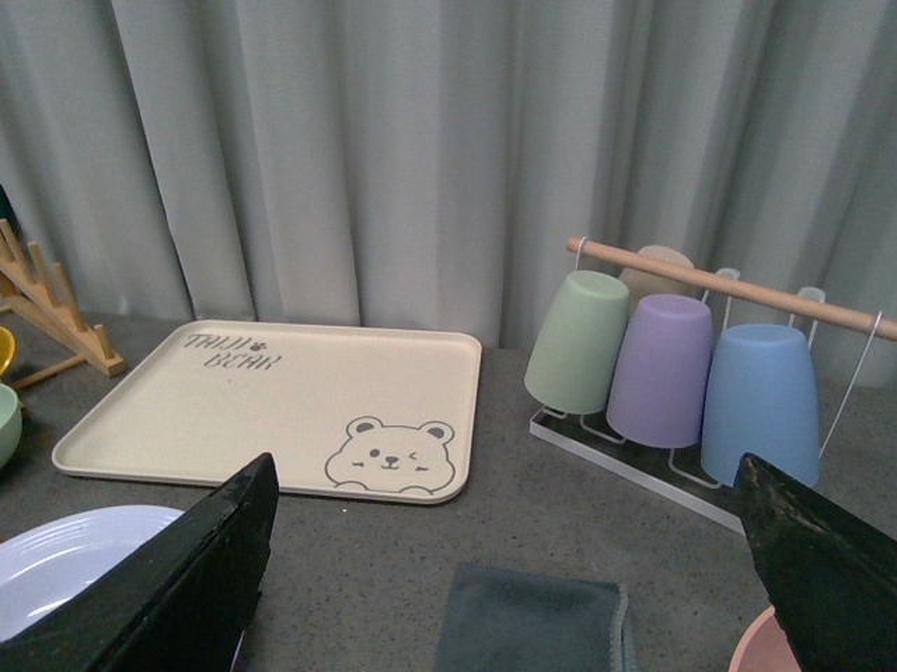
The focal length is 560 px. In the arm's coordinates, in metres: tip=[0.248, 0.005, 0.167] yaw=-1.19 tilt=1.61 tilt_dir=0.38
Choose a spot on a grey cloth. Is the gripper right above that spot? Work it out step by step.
Grey cloth: at (519, 622)
Where the gripper would land: below the image
Offset right in the image ≈ 0.031 m
Offset up in the image ≈ 0.157 m
Image right, in the arm's axes = (cos(yaw), sin(yaw)) = (cos(-1.19), sin(-1.19)) = (0.372, -0.928)
Image up, in the arm's axes = (-sin(yaw), cos(yaw)) = (0.928, 0.372)
Move = offset right × image right + offset up × image up = 0.031 × (0.372, -0.928) + 0.157 × (0.928, 0.372) = (0.157, 0.030) m
New position = tip + move = (0.248, 0.005) + (0.157, 0.030) = (0.405, 0.035) m
Length of the move = √(0.157² + 0.030²) = 0.160 m
Lined up (within 0.02 m)? 0.160 ≥ 0.02, so no
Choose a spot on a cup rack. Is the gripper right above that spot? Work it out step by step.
Cup rack: at (586, 437)
Where the gripper would land: below the image
Offset right in the image ≈ 0.116 m
Offset up in the image ≈ 0.348 m
Image right, in the arm's axes = (cos(yaw), sin(yaw)) = (cos(-1.19), sin(-1.19)) = (0.372, -0.928)
Image up, in the arm's axes = (-sin(yaw), cos(yaw)) = (0.928, 0.372)
Move = offset right × image right + offset up × image up = 0.116 × (0.372, -0.928) + 0.348 × (0.928, 0.372) = (0.366, 0.022) m
New position = tip + move = (0.248, 0.005) + (0.366, 0.022) = (0.614, 0.027) m
Length of the move = √(0.366² + 0.022²) = 0.367 m
Lined up (within 0.02 m)? 0.367 ≥ 0.02, so no
